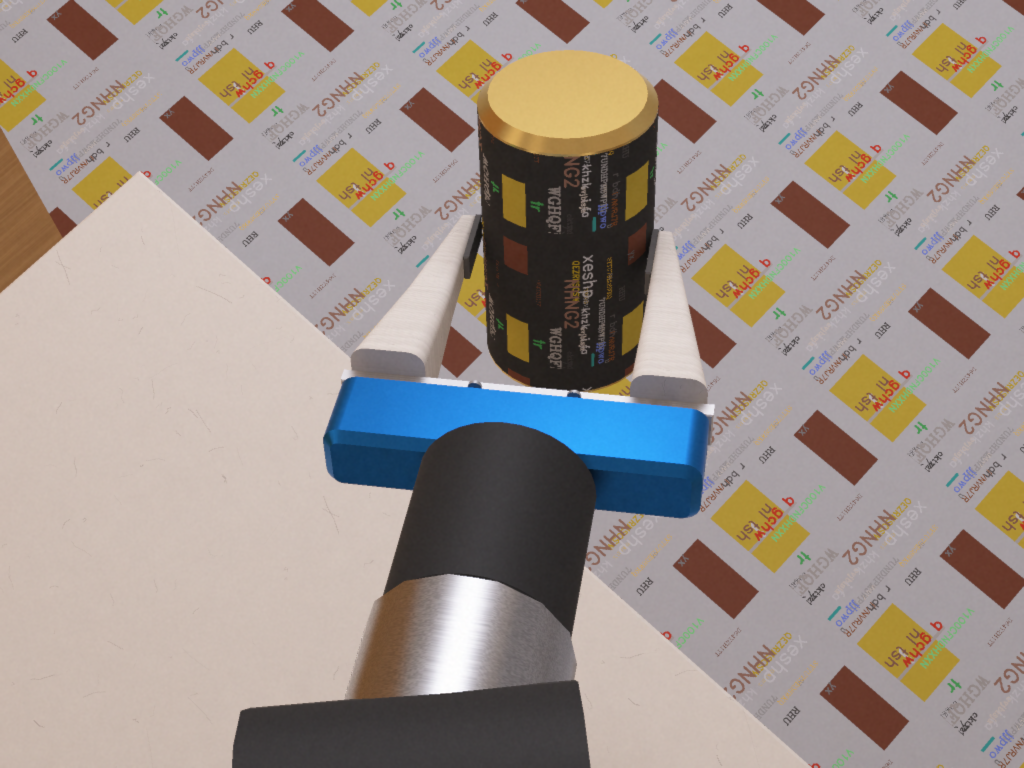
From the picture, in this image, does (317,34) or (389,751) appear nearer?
(389,751)

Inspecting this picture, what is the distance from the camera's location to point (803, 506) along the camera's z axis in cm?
166.6

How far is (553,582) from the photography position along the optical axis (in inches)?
20.25

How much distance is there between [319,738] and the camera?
1.467ft

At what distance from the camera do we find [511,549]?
512 mm

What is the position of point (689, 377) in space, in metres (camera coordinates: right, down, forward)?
(0.059, -0.002, 0.580)

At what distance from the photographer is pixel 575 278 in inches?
25.42

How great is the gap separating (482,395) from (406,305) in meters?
0.056

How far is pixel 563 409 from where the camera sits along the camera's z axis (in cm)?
57.7

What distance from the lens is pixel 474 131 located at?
1820 millimetres

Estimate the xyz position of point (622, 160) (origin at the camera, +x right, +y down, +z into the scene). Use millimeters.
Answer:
(39, -79, 617)

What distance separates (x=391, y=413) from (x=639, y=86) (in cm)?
15.6

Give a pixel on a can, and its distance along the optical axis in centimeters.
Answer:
[566, 216], 62.6 centimeters

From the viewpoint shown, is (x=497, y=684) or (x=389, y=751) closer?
(x=389, y=751)

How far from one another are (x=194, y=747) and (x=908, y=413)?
1.004 meters

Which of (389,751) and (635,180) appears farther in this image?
(635,180)

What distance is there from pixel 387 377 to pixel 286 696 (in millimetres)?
332

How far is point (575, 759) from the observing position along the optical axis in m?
0.439
